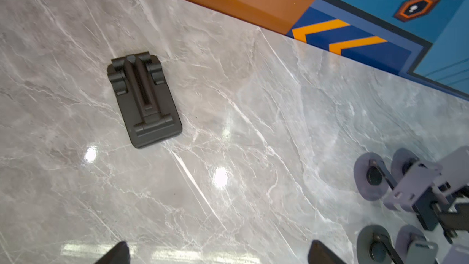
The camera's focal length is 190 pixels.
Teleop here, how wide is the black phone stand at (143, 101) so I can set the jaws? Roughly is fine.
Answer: around 7 cm
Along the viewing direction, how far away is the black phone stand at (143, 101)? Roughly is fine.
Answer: around 23 cm
